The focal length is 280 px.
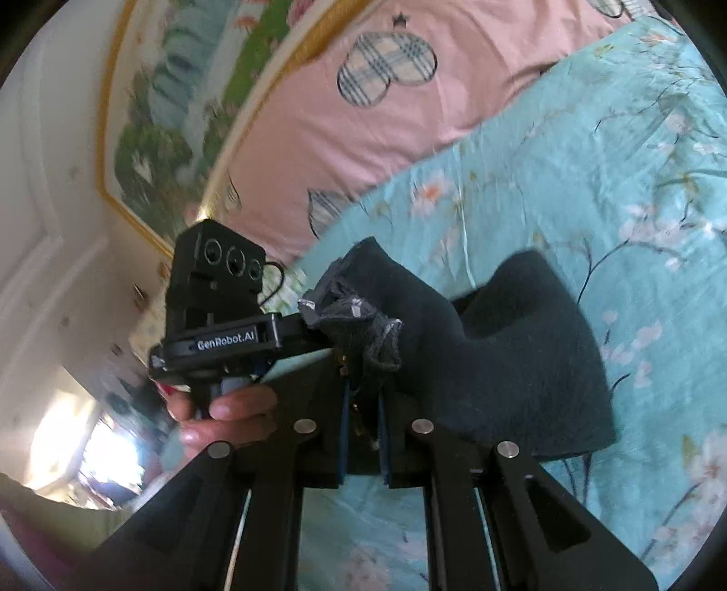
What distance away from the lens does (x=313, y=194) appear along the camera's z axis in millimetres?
660

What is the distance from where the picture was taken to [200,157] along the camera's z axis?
0.914 metres

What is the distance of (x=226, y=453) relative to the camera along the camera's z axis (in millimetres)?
63

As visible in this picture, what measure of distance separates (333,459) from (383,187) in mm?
596

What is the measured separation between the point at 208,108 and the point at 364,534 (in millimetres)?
1202

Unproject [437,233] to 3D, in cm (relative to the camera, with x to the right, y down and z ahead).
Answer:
(10.5, -9.0, 36.7)

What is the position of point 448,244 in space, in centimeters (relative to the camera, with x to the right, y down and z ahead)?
(10.7, -6.6, 32.5)

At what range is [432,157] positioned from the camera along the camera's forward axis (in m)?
0.492

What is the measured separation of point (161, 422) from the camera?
216.2cm

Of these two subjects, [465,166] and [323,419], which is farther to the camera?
[465,166]

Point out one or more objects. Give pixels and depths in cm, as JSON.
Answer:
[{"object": "pink pillow", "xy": [408, 113], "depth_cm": 46.3}]

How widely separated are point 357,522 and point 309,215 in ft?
2.258

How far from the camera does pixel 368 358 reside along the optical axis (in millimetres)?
102

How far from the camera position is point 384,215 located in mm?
544

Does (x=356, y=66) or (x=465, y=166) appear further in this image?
(x=356, y=66)

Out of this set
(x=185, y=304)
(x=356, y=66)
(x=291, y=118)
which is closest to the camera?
(x=185, y=304)

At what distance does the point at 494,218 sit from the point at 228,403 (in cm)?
28.5

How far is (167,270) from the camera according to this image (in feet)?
5.467
